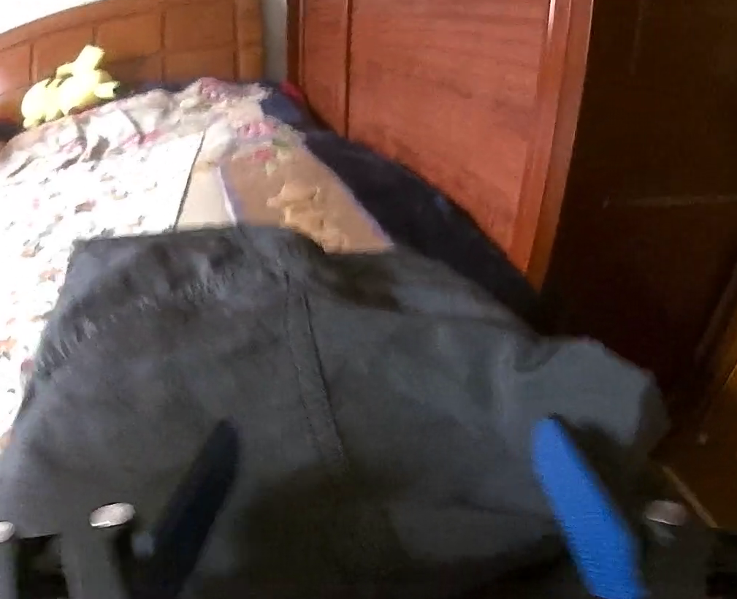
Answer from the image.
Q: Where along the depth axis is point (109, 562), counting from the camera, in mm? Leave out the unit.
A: 54
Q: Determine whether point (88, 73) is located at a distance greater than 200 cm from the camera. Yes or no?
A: no
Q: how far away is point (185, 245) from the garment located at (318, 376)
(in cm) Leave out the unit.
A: 15.2
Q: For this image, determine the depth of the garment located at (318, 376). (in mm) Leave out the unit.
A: 171
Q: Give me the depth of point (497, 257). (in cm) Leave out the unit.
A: 48.1
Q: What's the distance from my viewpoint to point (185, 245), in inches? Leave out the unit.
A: 10.6
